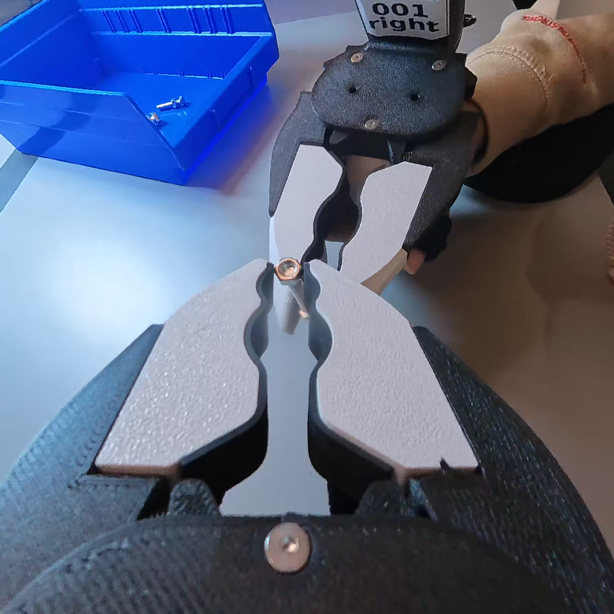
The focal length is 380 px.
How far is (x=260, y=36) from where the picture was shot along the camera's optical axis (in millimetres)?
394

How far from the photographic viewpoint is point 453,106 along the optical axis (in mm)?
166

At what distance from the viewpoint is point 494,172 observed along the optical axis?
29.3cm

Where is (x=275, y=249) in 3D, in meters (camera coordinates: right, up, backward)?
(-0.016, 0.028, -0.174)

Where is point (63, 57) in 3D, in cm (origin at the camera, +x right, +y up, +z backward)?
(-31.9, 32.6, -45.5)

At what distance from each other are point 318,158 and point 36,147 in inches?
16.16

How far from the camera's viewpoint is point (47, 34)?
0.431 meters

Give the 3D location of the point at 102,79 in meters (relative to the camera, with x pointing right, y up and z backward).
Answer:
(-0.294, 0.327, -0.506)

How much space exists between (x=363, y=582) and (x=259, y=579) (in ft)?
0.042

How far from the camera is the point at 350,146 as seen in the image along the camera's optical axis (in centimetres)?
18.7

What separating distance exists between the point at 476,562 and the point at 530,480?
0.068 ft

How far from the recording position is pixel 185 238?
325 millimetres

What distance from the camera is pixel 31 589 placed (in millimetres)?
46

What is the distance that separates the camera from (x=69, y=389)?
26.3 centimetres

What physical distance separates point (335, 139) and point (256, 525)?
0.560 feet

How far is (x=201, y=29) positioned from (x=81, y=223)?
268mm

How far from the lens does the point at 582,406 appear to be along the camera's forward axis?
0.706 ft

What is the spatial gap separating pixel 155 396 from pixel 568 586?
0.234 feet
